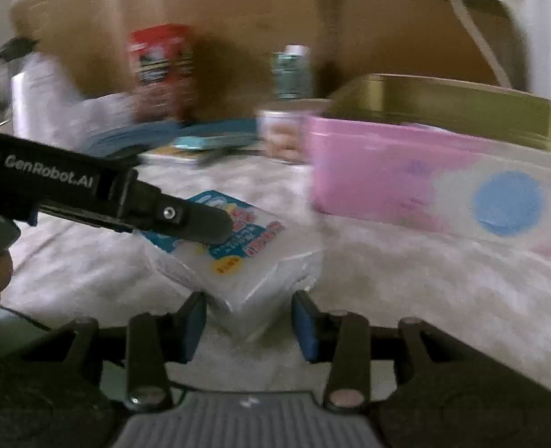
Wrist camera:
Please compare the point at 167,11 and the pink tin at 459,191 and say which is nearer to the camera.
pink tin at 459,191

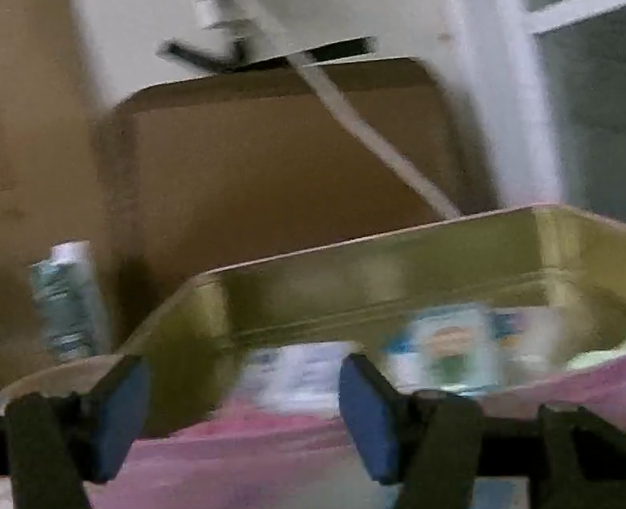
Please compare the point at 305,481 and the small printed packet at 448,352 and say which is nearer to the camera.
point at 305,481

